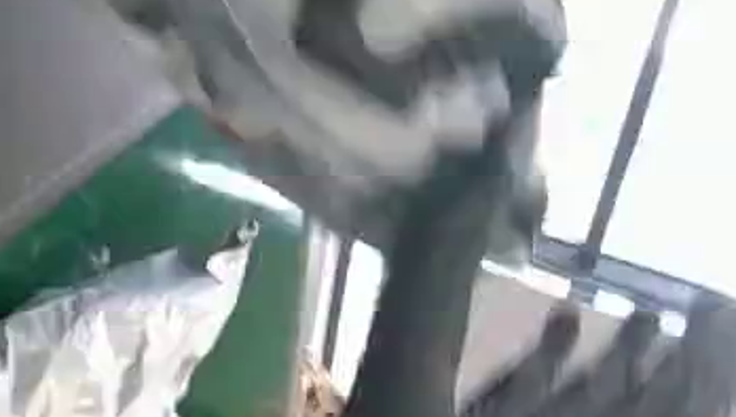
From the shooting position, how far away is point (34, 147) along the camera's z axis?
37.4 cm

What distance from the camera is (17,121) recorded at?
356 millimetres

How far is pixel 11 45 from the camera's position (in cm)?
33.6

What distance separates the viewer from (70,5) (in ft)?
1.20

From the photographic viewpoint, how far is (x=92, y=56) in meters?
0.40

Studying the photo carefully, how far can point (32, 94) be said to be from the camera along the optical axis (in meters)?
0.36
